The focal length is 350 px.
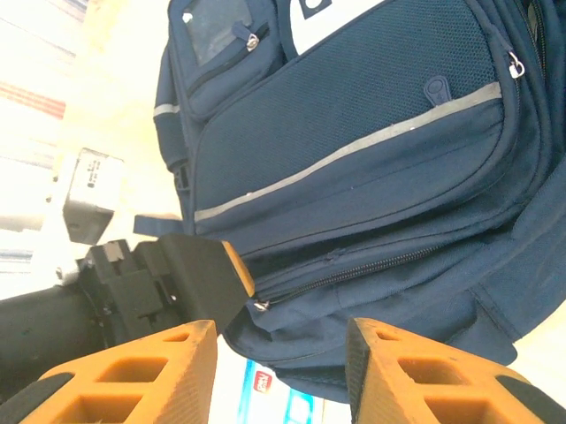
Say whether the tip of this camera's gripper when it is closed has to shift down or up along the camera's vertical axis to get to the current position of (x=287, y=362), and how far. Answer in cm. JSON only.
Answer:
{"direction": "down", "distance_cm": 6.8}

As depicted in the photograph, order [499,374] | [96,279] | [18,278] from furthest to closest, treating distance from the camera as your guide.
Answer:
[18,278] → [96,279] → [499,374]

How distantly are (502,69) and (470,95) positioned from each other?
0.024 m

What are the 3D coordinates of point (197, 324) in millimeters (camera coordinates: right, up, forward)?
(-21, -29, 86)

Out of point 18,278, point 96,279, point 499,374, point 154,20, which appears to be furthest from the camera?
point 18,278

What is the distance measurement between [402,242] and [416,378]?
120mm

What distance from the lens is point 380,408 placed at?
0.066 meters

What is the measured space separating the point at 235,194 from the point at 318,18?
15.4 cm

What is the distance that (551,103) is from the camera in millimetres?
180

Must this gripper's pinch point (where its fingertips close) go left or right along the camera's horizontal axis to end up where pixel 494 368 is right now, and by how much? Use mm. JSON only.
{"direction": "right", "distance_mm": 40}

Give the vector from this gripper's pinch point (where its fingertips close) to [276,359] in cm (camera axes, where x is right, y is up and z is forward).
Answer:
(-0.4, -6.2, 12.9)

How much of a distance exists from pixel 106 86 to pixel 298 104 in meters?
0.459

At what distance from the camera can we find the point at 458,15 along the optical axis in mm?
207

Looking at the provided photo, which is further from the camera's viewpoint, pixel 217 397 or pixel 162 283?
pixel 217 397

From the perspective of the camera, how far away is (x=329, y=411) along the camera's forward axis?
286mm

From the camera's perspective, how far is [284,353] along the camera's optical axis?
21.8cm

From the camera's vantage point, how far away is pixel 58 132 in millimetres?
688

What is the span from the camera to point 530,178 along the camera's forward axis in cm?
17.1

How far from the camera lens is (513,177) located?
6.94 inches

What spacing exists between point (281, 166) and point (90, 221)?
12.8cm

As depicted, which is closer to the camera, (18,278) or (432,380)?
(432,380)

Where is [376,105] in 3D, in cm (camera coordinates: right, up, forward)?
(6.2, 6.8, 22.5)

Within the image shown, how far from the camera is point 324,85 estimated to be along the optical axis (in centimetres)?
25.1

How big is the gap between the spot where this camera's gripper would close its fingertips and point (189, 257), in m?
0.092

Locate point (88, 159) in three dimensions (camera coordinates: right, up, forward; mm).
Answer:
(-108, 28, 195)

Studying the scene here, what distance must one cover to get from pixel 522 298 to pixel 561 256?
0.028 metres

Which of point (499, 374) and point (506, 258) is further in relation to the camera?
point (506, 258)
